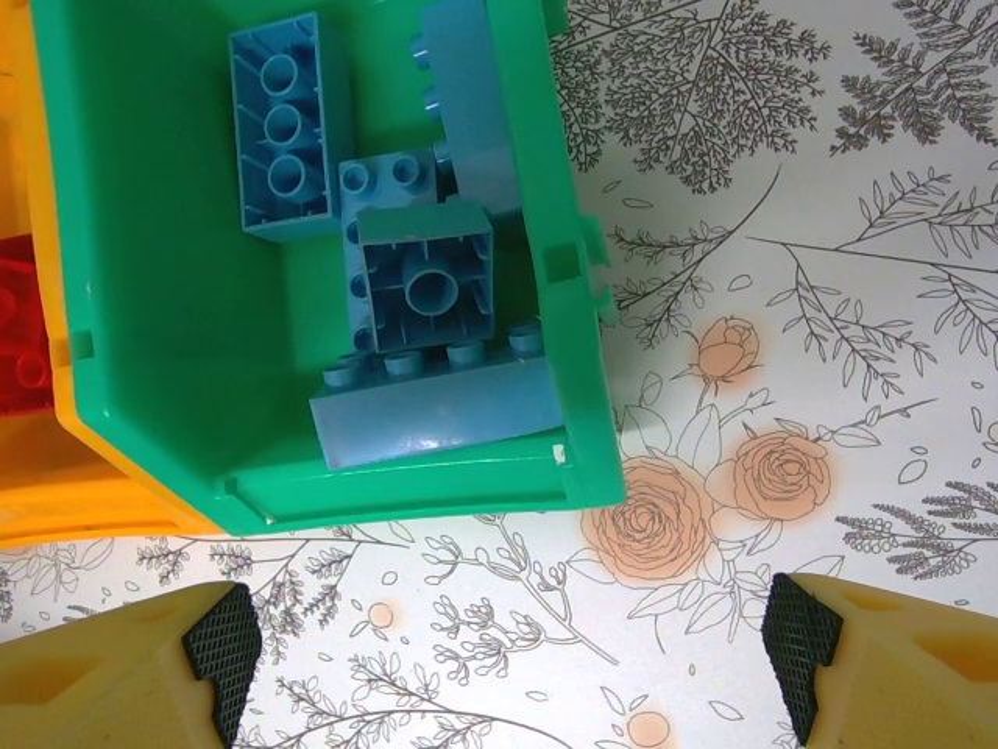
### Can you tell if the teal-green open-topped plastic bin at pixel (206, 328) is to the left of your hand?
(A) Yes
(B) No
(A)

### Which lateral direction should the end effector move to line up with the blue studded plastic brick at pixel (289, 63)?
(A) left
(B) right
(A)

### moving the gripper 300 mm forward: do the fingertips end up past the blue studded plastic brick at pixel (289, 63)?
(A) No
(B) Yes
(B)

